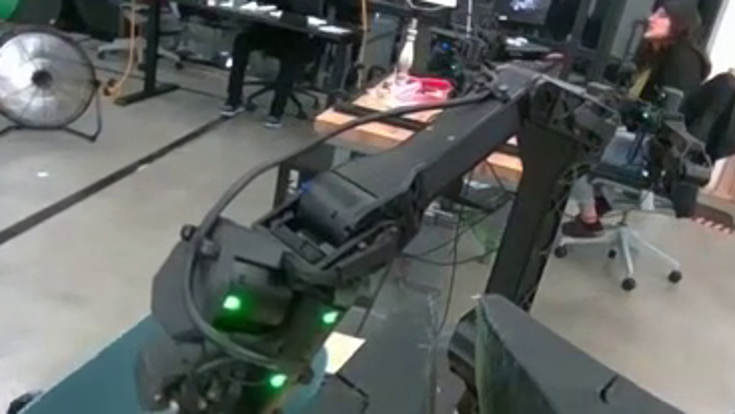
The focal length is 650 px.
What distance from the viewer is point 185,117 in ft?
13.914

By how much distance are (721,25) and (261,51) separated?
285.2 cm

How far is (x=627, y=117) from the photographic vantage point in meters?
2.018

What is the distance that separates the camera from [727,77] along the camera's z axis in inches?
101.95

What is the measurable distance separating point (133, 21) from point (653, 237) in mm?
3575

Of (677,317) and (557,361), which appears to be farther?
(677,317)

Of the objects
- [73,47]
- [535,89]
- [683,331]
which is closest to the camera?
[535,89]

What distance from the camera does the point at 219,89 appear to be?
16.180 ft

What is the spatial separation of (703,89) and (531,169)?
93.24 inches

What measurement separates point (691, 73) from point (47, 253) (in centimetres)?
261.7

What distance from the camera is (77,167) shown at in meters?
3.237

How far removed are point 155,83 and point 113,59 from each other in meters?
0.414

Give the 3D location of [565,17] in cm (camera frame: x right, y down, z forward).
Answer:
(100.7, -96.3, 323.3)

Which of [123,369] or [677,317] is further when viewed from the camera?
[677,317]

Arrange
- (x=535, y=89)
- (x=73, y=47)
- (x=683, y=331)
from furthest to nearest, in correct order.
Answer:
(x=73, y=47) → (x=683, y=331) → (x=535, y=89)

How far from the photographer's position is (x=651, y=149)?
1.871 m

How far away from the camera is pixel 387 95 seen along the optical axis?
224.0 cm

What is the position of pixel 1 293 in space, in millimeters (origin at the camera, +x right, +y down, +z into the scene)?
(-1214, 286, 2200)

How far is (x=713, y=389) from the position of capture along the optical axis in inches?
88.26

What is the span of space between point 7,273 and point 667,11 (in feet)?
9.011

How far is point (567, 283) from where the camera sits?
2832mm

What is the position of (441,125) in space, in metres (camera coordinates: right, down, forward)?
(0.059, -0.064, 0.508)

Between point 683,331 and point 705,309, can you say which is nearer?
point 683,331
